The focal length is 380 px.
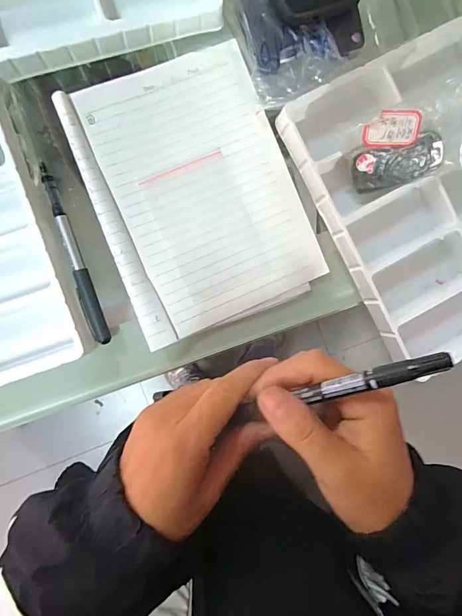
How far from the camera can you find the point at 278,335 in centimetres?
117.1

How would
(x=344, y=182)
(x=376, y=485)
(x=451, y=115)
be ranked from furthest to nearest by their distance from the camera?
(x=344, y=182)
(x=451, y=115)
(x=376, y=485)

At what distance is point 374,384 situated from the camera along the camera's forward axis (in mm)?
171

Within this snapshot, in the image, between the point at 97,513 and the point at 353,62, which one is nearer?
the point at 97,513

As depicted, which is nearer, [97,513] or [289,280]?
[97,513]

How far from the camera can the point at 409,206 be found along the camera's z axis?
31.4 centimetres

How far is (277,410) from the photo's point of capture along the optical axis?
18.5 centimetres

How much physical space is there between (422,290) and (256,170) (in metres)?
0.17

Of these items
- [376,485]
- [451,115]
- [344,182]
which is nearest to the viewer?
[376,485]

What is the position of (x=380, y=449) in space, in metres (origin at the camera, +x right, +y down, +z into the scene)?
(0.073, 0.069, 0.185)

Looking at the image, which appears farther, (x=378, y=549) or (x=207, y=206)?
(x=207, y=206)

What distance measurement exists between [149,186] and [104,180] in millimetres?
33

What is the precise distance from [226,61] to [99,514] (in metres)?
0.32

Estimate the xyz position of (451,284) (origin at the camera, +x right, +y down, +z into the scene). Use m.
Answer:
(0.184, -0.020, 0.314)

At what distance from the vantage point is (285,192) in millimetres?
303

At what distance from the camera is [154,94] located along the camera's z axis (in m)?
0.29

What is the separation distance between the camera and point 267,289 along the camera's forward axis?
310mm

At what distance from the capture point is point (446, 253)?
320 mm

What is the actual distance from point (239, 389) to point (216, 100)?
0.23m

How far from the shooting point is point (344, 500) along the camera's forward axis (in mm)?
185

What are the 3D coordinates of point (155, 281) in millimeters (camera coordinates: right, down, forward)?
(-58, -20, 292)

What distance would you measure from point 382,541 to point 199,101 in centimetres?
32.0

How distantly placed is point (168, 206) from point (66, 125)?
0.296 feet
